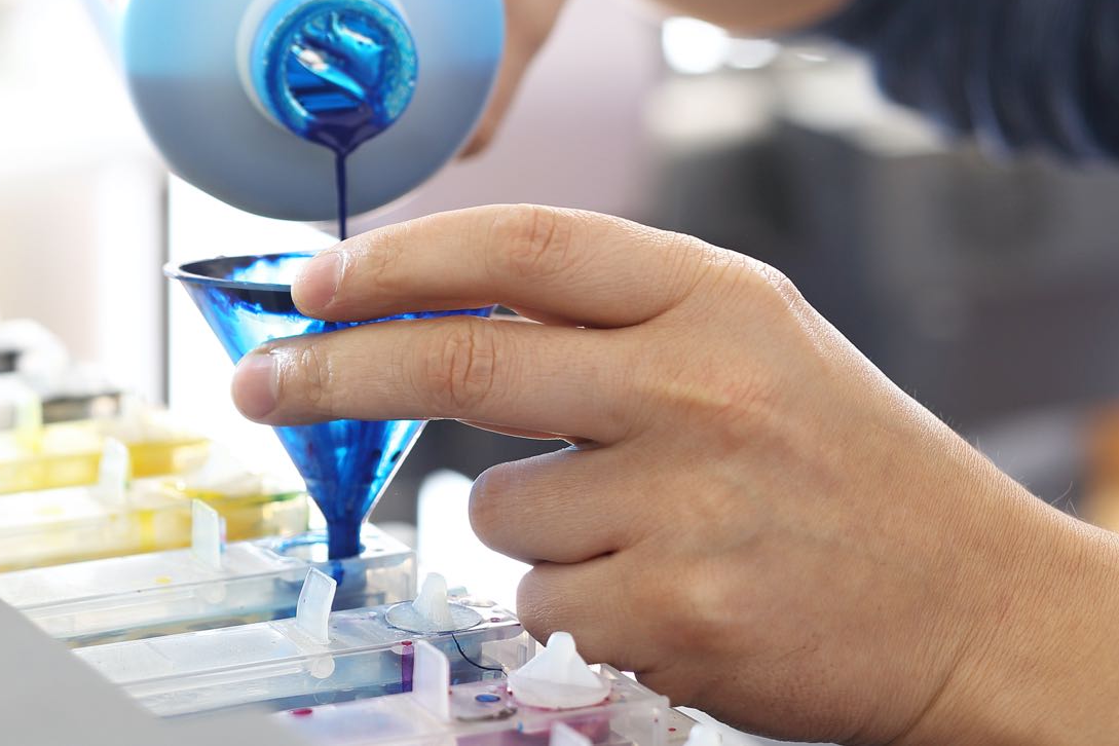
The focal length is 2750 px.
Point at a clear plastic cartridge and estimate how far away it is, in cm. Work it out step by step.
Pixel: (308, 655)
Opposite edges: (79, 655), (531, 637)
Apparent size = √((531 − 79)² + (655 − 637)²) = 452 px
Real size ≈ 9.0 cm
Distance = focal length × real size / apparent size = 2750 × 9.0 / 452 = 54.8 cm
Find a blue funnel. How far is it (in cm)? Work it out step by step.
Pixel: (311, 447)
Opposite edges: (228, 256), (374, 504)
Apparent size = √((374 − 228)² + (504 − 256)²) = 288 px
Real size ≈ 6.3 cm
Distance = focal length × real size / apparent size = 2750 × 6.3 / 288 = 60.2 cm
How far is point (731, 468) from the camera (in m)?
0.597
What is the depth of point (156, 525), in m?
0.623
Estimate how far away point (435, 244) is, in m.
0.578
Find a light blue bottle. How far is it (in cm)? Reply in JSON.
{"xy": [306, 24], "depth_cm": 62.9}
